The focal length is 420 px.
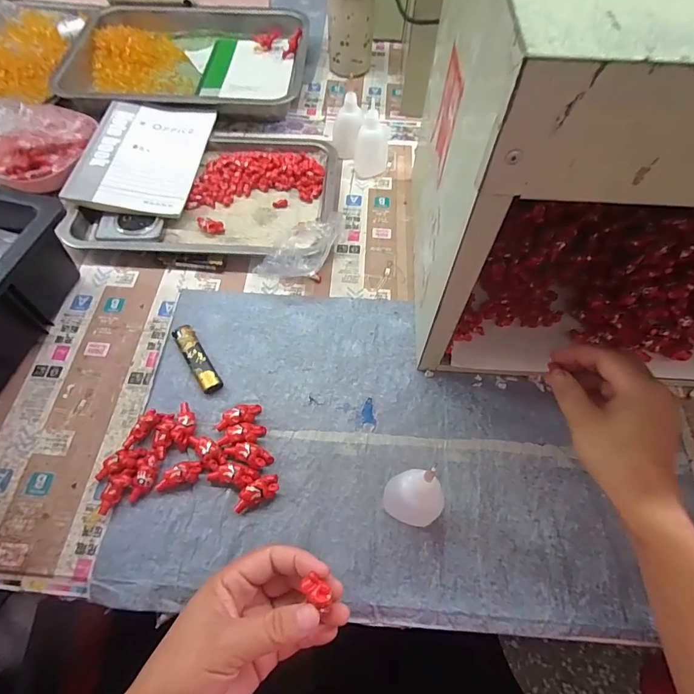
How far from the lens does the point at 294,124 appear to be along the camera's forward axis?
62.3 cm

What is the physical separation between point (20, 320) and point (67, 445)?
12.7cm

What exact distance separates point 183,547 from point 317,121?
578 millimetres

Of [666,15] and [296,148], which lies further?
[296,148]

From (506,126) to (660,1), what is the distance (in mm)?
94

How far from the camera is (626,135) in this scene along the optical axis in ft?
0.70

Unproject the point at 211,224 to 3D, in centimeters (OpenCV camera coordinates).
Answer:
(-16.0, -14.5, 49.9)

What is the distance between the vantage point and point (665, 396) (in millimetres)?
296

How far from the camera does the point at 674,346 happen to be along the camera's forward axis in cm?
40.8

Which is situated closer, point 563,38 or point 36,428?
point 563,38

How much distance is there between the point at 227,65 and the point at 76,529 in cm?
68.3

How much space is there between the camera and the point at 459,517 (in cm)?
35.4

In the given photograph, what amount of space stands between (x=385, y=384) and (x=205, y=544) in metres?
0.21

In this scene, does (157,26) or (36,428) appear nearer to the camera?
(36,428)

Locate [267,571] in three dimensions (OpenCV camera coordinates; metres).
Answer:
(-0.055, 0.154, 0.284)

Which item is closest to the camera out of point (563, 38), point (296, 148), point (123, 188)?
point (563, 38)

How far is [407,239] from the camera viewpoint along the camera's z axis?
0.51m

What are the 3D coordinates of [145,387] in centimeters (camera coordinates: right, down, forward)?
(-19.7, 4.0, 40.8)

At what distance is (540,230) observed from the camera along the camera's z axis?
477mm

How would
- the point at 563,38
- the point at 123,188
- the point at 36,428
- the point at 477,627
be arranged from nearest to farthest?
the point at 563,38
the point at 477,627
the point at 36,428
the point at 123,188

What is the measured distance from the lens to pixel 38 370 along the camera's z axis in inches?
16.25

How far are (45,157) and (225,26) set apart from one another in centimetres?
38.5

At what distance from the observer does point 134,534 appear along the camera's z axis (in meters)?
0.34
